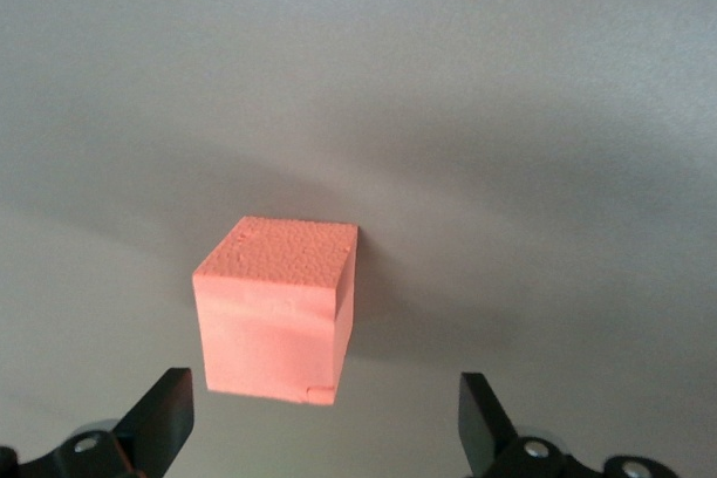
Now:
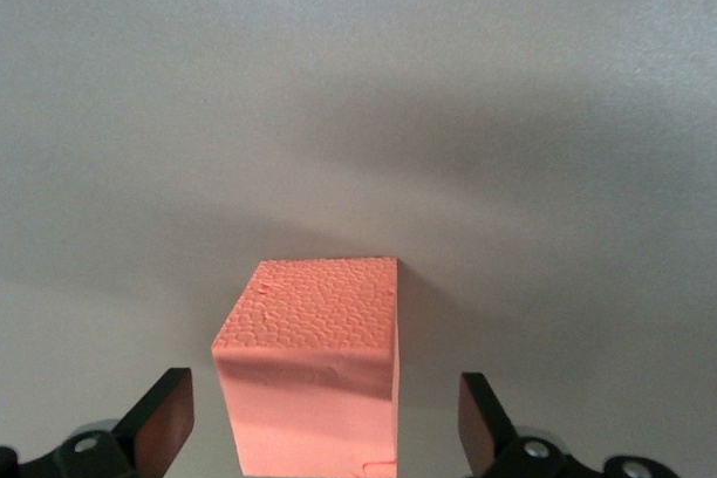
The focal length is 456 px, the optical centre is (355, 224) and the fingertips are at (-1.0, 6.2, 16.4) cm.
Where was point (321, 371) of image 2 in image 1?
[279, 304]
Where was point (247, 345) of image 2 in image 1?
[222, 275]
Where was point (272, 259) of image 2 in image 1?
[253, 215]
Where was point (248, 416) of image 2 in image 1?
[217, 337]
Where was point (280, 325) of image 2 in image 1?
[251, 264]
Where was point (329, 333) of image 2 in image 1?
[289, 274]
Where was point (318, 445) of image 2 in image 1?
[271, 368]
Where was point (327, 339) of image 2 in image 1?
[286, 278]
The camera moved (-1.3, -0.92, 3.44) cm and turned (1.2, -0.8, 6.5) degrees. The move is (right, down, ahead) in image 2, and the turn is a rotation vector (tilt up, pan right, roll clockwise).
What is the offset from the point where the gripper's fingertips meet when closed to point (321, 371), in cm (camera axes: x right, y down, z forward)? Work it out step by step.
Same point in image 1: (279, 304)
Lens distortion: small
Without the rotation = (279, 304) rotated by (-1.2, 0.8, -6.5) degrees = (295, 321)
Shift in y = 321 − 371 = -50 px
Pixels from centre = 321 − 224 = 97 px
Depth = (focal length × move down − pixels from centre × move ahead) ÷ shift = (456 × (-0.92) − 97 × 3.44) ÷ (-50) = (-419.52 − 333.68) ÷ (-50) = -753.2 ÷ (-50) = 15.1 cm
Right of the camera = (x − centre x) × depth ÷ focal length = (321 − 355) × 15.1 ÷ 456 = -1.1 cm
Down from the camera = (y − centre y) × depth ÷ focal length = (371 − 224) × 15.1 ÷ 456 = 4.9 cm
Offset = (right, down, depth) − fingertips = (-1.1, 4.9, 15.1) − (-1.0, 6.2, 16.4) = (-0.1, -1.3, -1.3) cm
Between the fingers? maybe
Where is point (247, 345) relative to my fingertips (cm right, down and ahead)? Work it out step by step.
Same point in image 1: (222, 275)
Lens distortion: small
Without the rotation = (222, 275) rotated by (-1.2, 0.8, -6.5) degrees = (236, 299)
Shift in y = 299 − 345 = -46 px
Pixels from centre = 299 − 224 = 75 px
Depth = (focal length × move down − pixels from centre × move ahead) ÷ shift = (456 × (-0.92) − 75 × 3.44) ÷ (-46) = (-419.52 − 258) ÷ (-46) = -677.52 ÷ (-46) = 14.7 cm
Right of the camera = (x − centre x) × depth ÷ focal length = (247 − 355) × 14.7 ÷ 456 = -3.5 cm
Down from the camera = (y − centre y) × depth ÷ focal length = (345 − 224) × 14.7 ÷ 456 = 3.9 cm
Offset = (right, down, depth) − fingertips = (-3.5, 3.9, 14.7) − (-1.0, 6.2, 16.4) = (-2.5, -2.3, -1.7) cm
Between the fingers? no
